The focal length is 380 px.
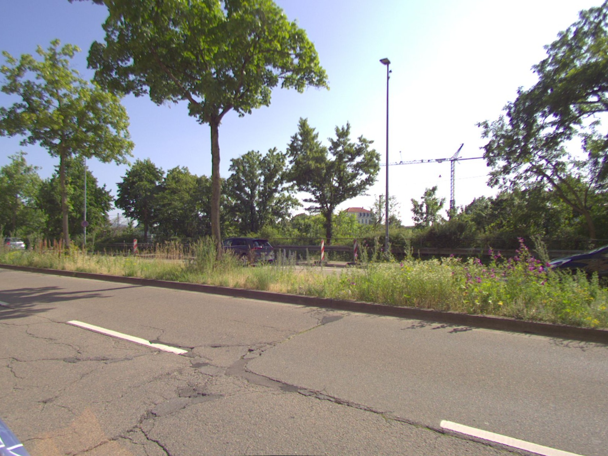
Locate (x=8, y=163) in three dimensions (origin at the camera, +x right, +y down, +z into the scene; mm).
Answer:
(-40433, -8545, 49808)

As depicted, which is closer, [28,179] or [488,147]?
[488,147]

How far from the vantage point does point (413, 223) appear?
24.2 m

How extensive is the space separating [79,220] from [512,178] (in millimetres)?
40900

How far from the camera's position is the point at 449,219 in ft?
89.9

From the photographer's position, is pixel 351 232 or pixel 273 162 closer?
pixel 273 162

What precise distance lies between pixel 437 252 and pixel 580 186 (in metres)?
7.16

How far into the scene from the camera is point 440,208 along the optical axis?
78.7ft

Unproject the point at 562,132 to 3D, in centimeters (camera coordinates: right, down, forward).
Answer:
(1221, -438, 1862)

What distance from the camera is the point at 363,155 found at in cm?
2194

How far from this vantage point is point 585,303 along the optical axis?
5.22 metres

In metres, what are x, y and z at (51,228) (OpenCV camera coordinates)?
(-30.25, 0.07, 43.83)

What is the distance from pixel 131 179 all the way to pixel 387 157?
78.5ft

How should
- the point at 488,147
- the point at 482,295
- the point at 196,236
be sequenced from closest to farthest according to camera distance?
the point at 482,295, the point at 488,147, the point at 196,236

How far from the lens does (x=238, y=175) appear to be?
93.2ft

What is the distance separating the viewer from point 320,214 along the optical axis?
79.0ft

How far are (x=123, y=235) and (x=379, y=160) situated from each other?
3232 centimetres

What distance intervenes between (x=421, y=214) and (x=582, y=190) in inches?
316

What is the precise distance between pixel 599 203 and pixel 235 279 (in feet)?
74.0

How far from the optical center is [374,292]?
7231 mm

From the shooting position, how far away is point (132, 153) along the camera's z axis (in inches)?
621

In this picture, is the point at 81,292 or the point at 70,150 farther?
the point at 70,150

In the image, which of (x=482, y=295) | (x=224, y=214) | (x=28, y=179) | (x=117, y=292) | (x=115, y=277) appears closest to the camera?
(x=482, y=295)
